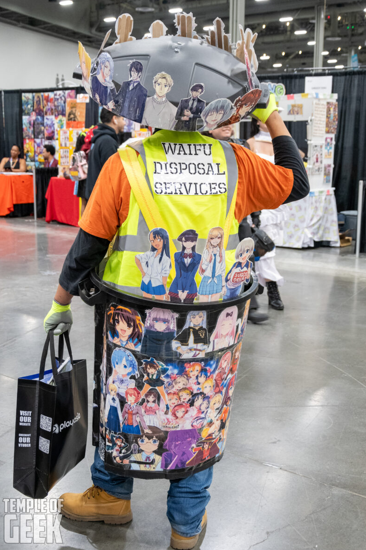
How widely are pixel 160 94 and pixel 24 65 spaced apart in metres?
14.0

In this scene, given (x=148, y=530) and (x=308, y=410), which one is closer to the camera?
(x=148, y=530)

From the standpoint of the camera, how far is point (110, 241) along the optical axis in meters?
1.48

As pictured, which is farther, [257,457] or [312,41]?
[312,41]

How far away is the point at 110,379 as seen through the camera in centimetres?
152

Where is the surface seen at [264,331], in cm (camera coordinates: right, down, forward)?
(57, 39, 381)

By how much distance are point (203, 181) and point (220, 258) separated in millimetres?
203

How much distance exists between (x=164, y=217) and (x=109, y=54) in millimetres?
412

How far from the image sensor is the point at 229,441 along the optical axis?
92.2 inches

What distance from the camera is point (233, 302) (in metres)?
1.45

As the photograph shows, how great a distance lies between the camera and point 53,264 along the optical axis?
5.73m

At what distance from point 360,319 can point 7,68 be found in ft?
39.5

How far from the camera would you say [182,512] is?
163cm

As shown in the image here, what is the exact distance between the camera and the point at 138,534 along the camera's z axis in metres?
1.75

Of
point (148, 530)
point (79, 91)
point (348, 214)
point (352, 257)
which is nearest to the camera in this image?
point (148, 530)

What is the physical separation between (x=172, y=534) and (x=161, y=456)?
0.35 meters

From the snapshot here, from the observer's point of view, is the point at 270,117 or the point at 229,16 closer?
the point at 270,117

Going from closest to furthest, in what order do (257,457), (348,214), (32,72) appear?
(257,457), (348,214), (32,72)

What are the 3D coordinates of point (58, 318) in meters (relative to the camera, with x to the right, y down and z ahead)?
(-0.38, 0.13, 1.66)

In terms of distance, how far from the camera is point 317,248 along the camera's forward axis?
7.04 meters

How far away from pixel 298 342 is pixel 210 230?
93.8 inches

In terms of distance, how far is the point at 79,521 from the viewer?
5.91ft

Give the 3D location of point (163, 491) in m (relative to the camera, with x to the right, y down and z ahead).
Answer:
(-0.07, 0.79, 1.99)
